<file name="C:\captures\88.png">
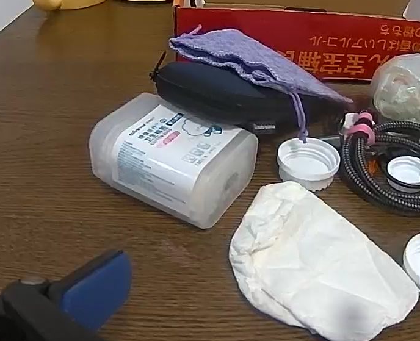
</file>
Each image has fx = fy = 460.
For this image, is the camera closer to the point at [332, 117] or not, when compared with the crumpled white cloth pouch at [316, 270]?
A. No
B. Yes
A
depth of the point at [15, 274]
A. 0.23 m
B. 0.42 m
A
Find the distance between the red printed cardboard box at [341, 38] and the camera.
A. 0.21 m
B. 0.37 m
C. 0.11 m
B
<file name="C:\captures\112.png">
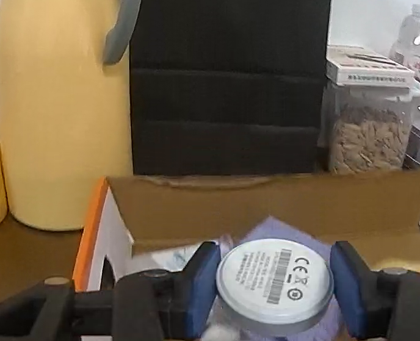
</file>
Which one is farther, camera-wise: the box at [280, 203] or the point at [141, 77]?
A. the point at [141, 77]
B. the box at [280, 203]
A
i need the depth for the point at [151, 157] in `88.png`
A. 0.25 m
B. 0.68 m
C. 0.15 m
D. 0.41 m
A
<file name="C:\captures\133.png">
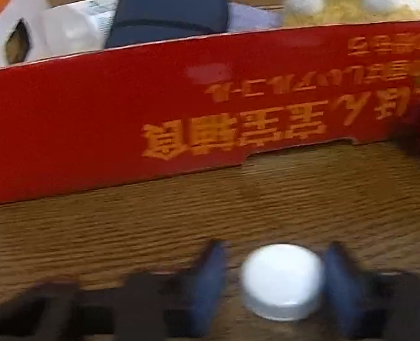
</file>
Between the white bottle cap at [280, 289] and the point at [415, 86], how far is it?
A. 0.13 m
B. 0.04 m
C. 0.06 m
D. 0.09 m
A
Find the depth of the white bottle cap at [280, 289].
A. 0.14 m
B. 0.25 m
A
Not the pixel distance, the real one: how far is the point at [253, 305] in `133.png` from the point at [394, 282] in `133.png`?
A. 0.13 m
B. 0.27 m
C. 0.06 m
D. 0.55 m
C
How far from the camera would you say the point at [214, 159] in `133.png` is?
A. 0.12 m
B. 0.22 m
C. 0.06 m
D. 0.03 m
B
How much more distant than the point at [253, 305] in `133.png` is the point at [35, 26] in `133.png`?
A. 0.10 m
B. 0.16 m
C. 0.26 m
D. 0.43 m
B
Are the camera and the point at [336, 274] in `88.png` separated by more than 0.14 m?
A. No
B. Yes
B
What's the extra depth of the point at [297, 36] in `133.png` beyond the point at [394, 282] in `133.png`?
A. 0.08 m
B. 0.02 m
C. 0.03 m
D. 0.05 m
A
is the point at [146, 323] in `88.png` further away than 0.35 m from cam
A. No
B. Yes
A
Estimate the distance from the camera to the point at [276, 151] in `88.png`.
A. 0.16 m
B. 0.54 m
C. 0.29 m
C
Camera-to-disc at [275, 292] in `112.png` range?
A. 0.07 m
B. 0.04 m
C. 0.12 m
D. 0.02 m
C
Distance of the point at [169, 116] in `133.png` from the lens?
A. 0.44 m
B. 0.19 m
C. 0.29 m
B
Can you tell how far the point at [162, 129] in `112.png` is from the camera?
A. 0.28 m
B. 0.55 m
B
